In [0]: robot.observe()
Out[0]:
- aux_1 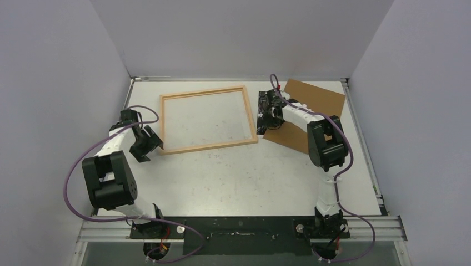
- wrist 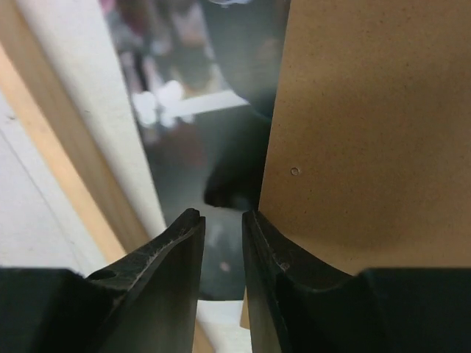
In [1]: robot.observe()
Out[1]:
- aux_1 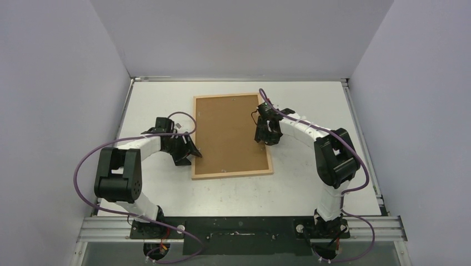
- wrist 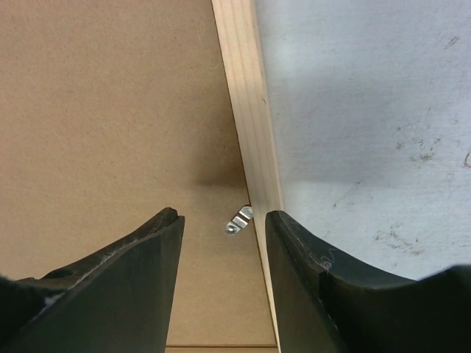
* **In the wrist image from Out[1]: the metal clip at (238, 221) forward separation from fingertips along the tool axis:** 1.6 cm.
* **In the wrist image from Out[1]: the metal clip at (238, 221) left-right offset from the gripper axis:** Right: 0.9 cm.
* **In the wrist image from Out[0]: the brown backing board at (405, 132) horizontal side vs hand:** Right.
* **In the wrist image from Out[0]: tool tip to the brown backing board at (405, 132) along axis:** 1.0 cm.
